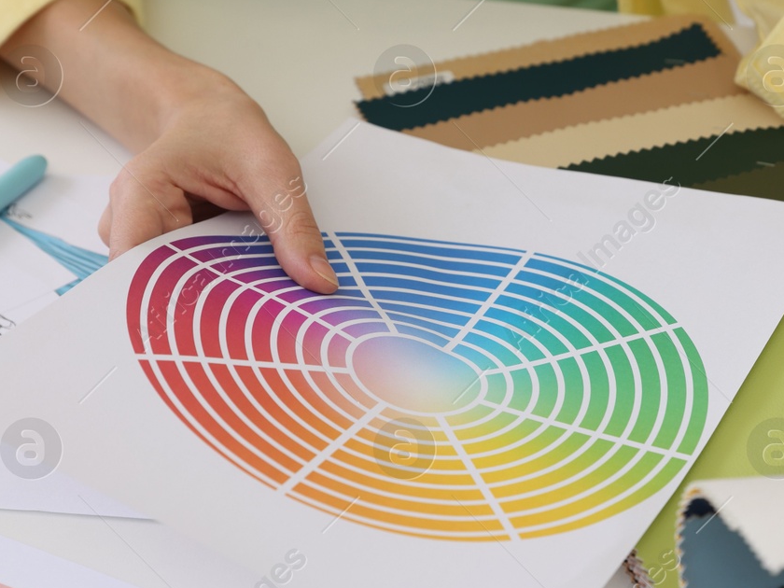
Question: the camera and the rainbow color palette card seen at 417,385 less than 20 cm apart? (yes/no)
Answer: no

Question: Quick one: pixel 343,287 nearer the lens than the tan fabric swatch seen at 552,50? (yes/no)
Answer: yes

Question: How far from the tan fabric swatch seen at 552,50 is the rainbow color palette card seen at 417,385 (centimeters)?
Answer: 22.3 cm

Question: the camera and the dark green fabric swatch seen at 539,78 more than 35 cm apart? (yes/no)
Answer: yes

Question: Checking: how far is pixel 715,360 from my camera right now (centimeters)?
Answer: 49.9 cm

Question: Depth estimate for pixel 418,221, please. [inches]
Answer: 22.2 in

